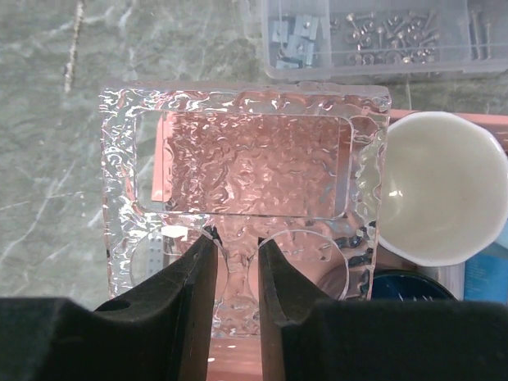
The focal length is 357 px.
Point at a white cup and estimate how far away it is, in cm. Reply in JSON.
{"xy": [441, 188], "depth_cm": 22.3}
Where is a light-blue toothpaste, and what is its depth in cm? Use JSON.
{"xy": [488, 278], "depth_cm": 26.0}
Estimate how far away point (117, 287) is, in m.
0.139
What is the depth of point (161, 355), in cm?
5.7
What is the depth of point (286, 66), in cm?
30.1
